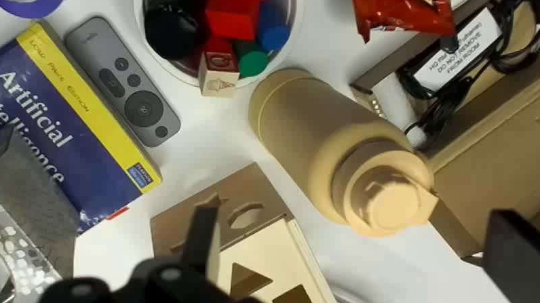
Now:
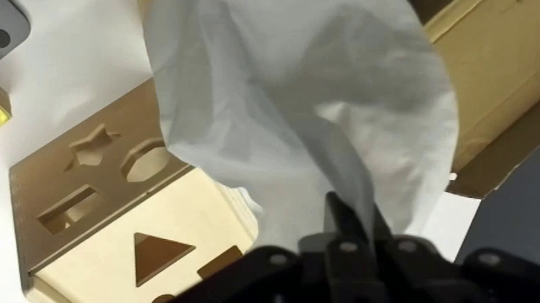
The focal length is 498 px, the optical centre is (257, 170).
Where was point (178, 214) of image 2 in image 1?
[264, 254]
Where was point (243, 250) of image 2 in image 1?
[306, 289]
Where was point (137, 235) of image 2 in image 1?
[234, 264]
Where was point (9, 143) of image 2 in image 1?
[153, 201]
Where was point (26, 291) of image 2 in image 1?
hidden
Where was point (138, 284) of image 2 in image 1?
hidden
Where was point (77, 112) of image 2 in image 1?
[200, 183]
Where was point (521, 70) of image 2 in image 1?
out of view
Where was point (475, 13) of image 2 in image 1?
[502, 129]
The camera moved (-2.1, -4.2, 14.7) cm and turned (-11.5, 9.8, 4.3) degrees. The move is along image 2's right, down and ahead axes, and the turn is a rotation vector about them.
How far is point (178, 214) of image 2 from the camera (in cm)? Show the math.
In image 1: (264, 254)
Lens distortion: small
Without the rotation = (264, 254) rotated by (11.5, -9.8, -4.3) degrees = (181, 156)
Disparity in y = 156 - 214 = -58 px
Pixels from centre = 156 - 170 = -14 px
Depth = (focal length × move down - pixels from centre × move ahead) / disparity = (498 × (-4.2) - (-14) × 14.7) / (-58) = (-2091.6 - (-205.8)) / (-58) = -1885.8 / (-58) = 32.5 cm
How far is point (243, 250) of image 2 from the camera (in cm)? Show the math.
In image 1: (306, 289)
Lens distortion: small
Without the rotation = (306, 289) rotated by (11.5, -9.8, -4.3) degrees = (225, 186)
Disparity in y = 186 - 250 = -64 px
Pixels from centre = 186 - 170 = 16 px
Depth = (focal length × move down - pixels from centre × move ahead) / disparity = (498 × (-4.2) - 16 × 14.7) / (-64) = (-2091.6 - 235.2) / (-64) = -2326.8 / (-64) = 36.4 cm
